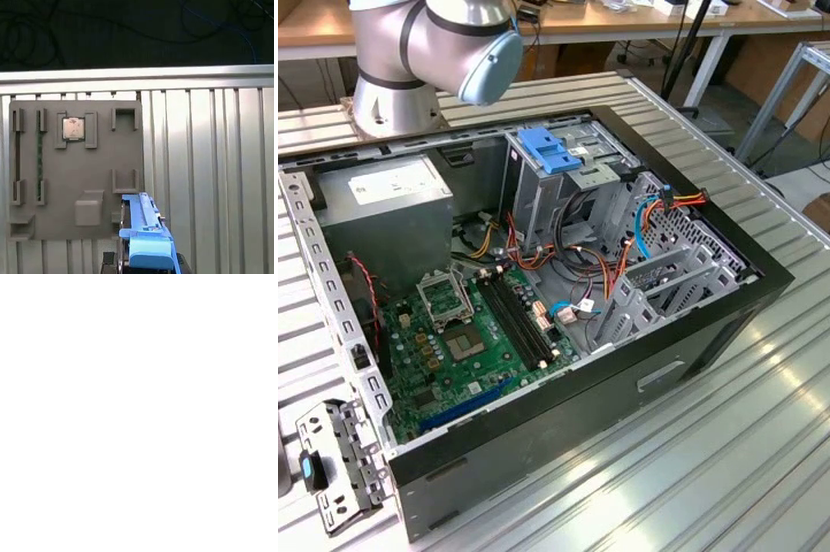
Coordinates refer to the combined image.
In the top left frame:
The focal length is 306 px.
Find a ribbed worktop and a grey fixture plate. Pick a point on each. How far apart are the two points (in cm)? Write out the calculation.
Ribbed worktop: pixel (251, 192), depth: about 49.8 cm
Grey fixture plate: pixel (75, 192), depth: about 47.6 cm
Offset across the image: about 28.5 cm
Depth offset = 49.8 - 47.6 = 2.2 cm
Total distance = sqrt(offset across the image^2 + depth offset^2) = sqrt(28.5^2 + 2.2^2) = 28.6 cm
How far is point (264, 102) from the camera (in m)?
0.50
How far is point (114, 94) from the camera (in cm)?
49.4
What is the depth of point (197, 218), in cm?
49.4
